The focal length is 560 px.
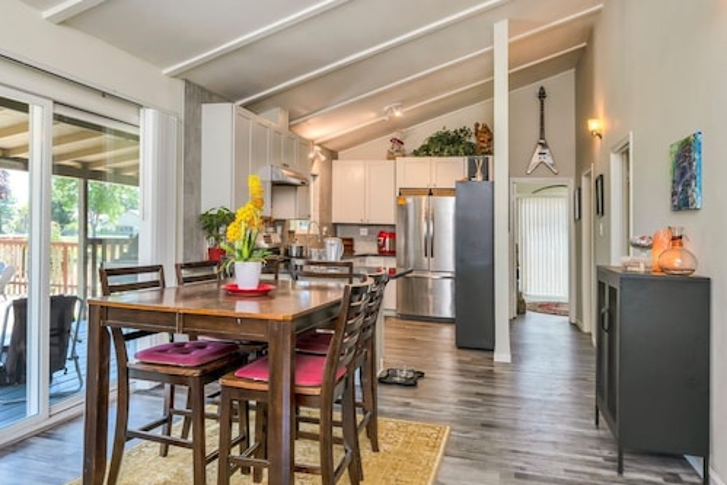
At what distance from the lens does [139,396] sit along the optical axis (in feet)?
12.9

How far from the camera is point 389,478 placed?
2.76 metres

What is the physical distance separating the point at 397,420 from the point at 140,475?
1.57m

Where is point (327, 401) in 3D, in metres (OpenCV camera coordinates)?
(-0.15, 0.62, 2.21)

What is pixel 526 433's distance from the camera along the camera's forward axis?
3.47 m

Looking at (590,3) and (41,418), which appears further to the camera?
(590,3)

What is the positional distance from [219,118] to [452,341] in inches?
136

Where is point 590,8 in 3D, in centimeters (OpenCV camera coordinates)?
(224, -232, 560)

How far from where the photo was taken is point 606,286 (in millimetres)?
3305

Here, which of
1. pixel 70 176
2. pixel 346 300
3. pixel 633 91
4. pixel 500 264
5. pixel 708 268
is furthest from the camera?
pixel 500 264

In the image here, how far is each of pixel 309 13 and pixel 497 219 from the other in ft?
8.51

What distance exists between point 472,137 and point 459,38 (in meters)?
2.95

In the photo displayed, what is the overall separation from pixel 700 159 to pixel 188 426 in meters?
3.04

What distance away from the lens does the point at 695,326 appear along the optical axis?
286 centimetres

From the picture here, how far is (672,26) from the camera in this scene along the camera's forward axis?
3374mm

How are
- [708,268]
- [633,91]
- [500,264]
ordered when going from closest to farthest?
1. [708,268]
2. [633,91]
3. [500,264]

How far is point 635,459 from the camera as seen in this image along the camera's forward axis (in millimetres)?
3147

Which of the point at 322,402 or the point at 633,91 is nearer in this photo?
the point at 322,402

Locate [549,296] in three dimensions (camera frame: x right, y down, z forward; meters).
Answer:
(3.35, 0.96, 10.44)

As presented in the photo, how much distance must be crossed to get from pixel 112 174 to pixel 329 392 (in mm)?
2645

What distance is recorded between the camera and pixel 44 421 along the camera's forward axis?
3.29m

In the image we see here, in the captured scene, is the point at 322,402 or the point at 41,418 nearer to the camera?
the point at 322,402

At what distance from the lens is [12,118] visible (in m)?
3.05
